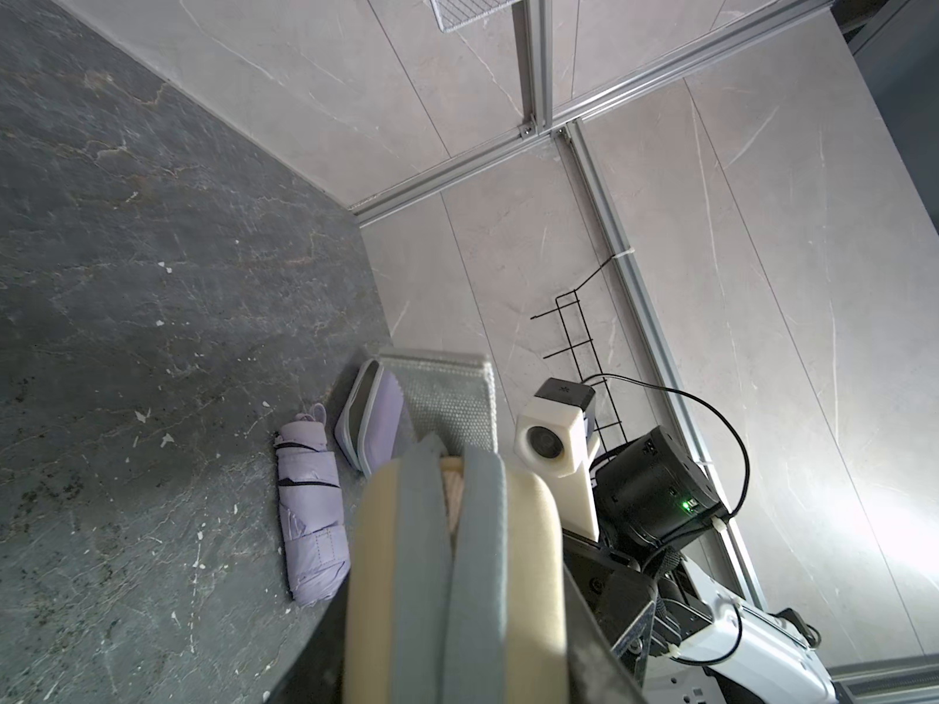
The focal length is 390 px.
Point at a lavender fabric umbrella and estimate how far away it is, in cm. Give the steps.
Pixel: (312, 514)
Edge pixels: (279, 508), (341, 500)
Span in pixels = sqrt((341 - 279)^2 + (508 - 500)^2) = 63 px
Physical span ≈ 5.9 cm
Distance = focal length * physical span / span in pixels = 390 * 5.9 / 63 = 36.5 cm
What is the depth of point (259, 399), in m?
0.406
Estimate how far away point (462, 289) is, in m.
0.830
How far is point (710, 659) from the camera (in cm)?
33.9
